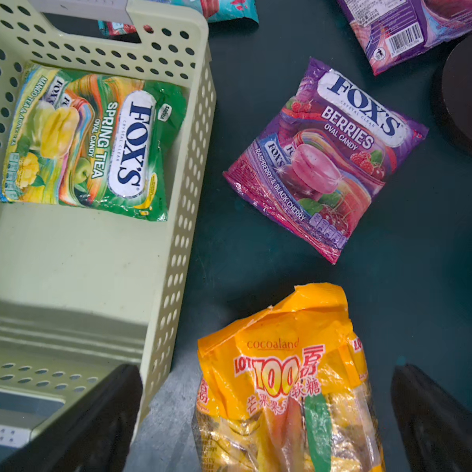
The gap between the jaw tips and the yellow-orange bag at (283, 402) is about 13 centimetres.
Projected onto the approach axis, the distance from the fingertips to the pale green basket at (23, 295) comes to 14 centimetres.
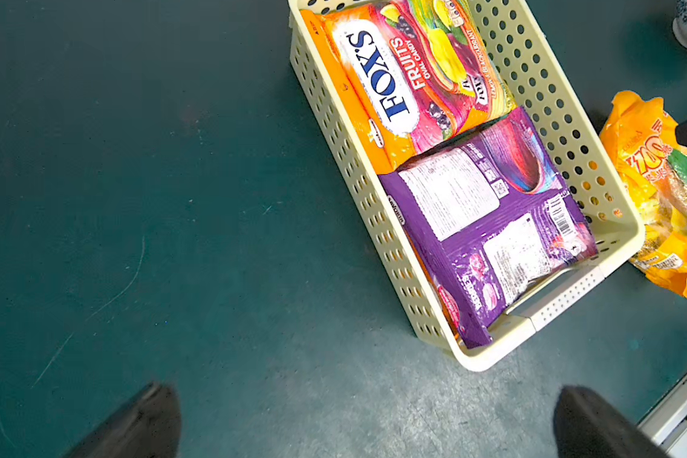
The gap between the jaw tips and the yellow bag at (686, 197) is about 45 centimetres.
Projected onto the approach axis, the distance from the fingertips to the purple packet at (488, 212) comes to 21 centimetres.
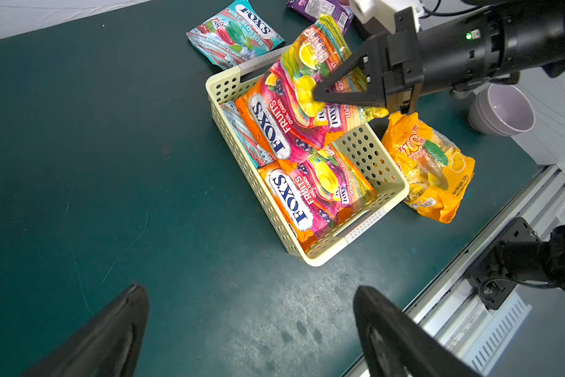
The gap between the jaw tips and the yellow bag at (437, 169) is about 45 centimetres.
